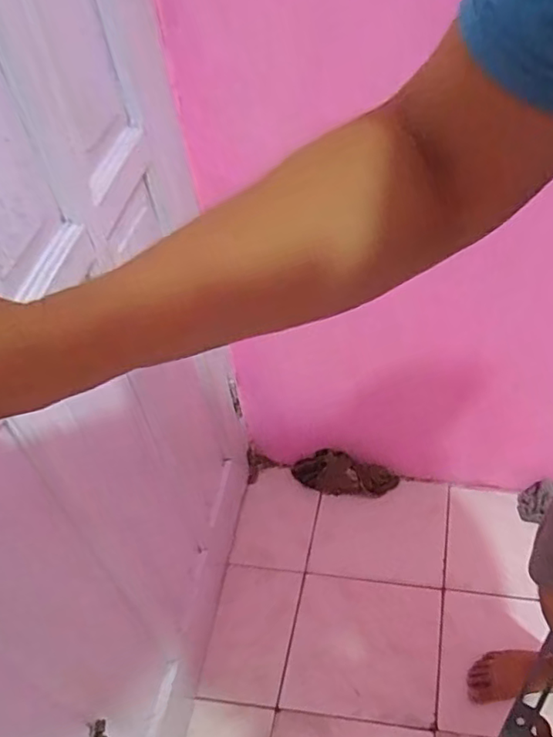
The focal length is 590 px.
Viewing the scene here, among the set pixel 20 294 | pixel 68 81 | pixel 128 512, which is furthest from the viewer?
pixel 128 512

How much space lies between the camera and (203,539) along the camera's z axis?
1111mm

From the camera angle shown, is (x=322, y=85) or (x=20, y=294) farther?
(x=322, y=85)

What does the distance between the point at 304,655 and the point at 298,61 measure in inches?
38.93

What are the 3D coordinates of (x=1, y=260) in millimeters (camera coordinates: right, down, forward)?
(-228, -76, 579)

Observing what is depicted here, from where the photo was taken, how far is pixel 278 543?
49.56 inches

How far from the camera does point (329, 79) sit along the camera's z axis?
1070 mm

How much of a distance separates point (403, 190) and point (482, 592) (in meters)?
1.016

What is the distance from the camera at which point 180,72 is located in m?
0.968

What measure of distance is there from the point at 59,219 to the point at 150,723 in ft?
2.325

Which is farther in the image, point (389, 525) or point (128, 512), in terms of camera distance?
point (389, 525)

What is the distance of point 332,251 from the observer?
342mm

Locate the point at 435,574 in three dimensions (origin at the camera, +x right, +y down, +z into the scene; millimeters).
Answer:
(344, 447, 1163)

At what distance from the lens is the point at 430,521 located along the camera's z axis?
1.267 meters

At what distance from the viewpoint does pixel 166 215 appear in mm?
1055

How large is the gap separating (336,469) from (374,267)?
40.15 inches

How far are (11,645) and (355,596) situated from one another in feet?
2.500

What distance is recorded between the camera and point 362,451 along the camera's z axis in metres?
1.315

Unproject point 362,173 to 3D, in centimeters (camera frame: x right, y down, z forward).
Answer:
(4.8, -9.2, 33.9)

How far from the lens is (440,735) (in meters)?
0.903

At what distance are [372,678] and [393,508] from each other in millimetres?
409

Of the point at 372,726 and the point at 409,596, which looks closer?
the point at 372,726

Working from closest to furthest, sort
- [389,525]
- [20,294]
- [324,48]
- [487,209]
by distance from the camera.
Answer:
[487,209], [20,294], [324,48], [389,525]
